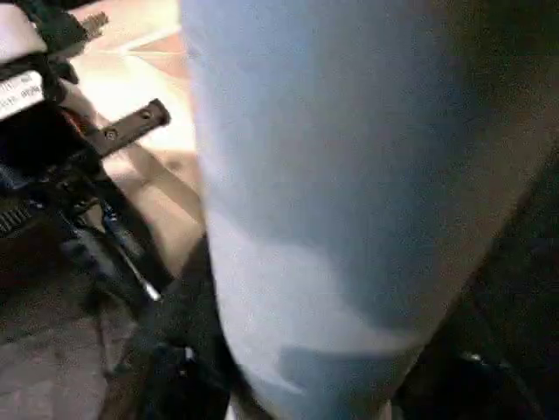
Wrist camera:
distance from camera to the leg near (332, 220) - 4.8 centimeters.
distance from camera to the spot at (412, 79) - 3.7 centimeters.
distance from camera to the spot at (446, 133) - 3.9 centimeters.
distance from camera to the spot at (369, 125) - 4.0 centimeters.
